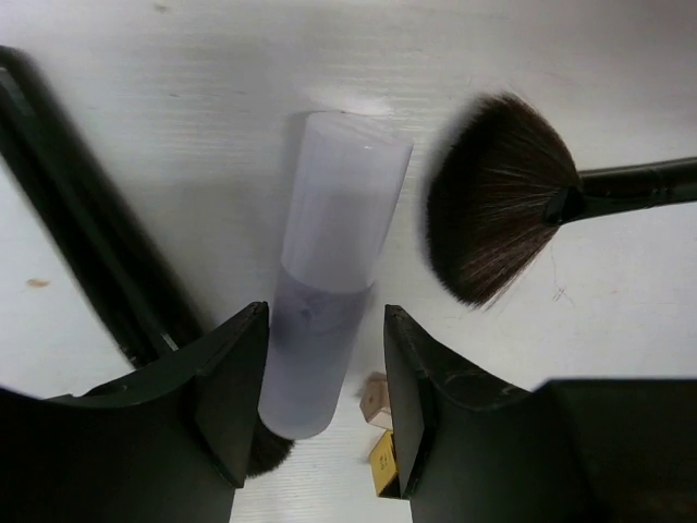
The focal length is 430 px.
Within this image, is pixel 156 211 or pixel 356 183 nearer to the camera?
pixel 356 183

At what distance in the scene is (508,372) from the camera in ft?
0.66

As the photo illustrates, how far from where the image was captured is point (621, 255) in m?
0.17

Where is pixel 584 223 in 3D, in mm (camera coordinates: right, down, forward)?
(92, -16, 160)

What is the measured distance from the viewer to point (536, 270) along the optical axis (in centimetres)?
16.9

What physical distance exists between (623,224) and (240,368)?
150 millimetres

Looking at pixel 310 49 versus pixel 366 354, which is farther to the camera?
pixel 366 354

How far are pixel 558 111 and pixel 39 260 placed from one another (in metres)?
0.18

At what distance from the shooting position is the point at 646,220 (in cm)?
16.2

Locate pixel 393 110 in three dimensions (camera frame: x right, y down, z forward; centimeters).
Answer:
(1.6, -4.7, 12.9)

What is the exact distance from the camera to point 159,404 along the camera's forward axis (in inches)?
2.49

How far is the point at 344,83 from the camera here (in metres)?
0.12

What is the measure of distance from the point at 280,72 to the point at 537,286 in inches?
5.02

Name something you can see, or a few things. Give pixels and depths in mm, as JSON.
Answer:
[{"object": "white tube", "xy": [332, 262], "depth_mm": 125}, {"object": "fan-headed black brush", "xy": [496, 196], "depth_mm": 135}]

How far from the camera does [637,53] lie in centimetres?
12.8

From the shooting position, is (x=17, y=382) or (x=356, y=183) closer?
(x=356, y=183)

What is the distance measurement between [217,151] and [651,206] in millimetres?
152

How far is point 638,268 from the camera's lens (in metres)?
0.17
